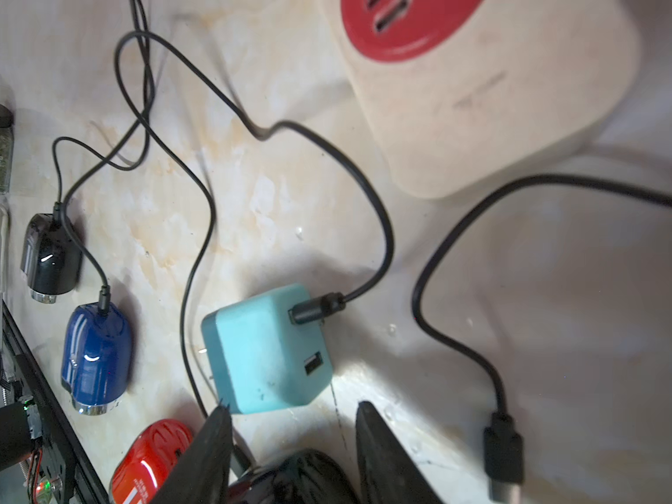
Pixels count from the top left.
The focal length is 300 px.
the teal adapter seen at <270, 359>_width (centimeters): 5
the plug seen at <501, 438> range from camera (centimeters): 9
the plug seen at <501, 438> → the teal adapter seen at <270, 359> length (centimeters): 7
